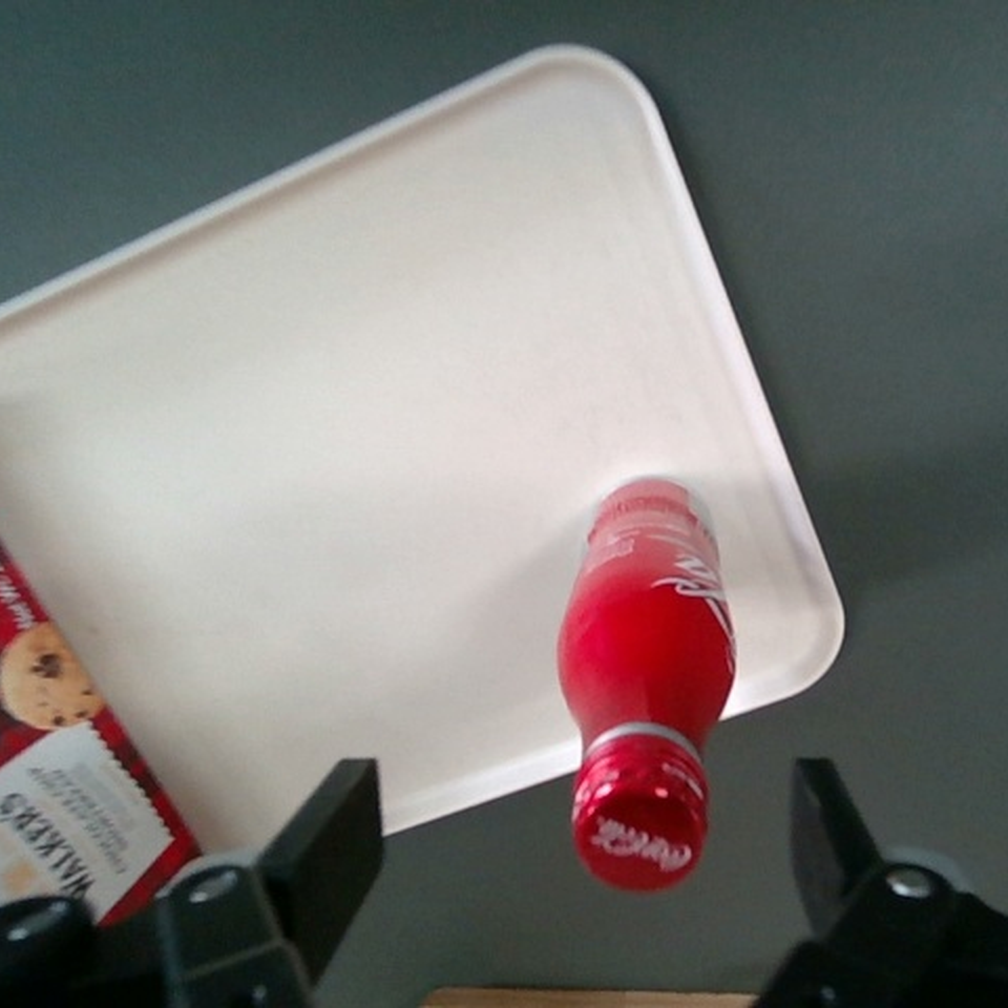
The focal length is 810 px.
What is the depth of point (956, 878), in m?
0.38
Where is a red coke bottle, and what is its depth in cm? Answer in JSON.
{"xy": [643, 654], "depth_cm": 20.0}
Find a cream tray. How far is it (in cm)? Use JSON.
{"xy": [326, 442], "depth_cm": 32.7}
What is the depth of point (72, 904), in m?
0.10
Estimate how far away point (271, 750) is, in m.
0.36
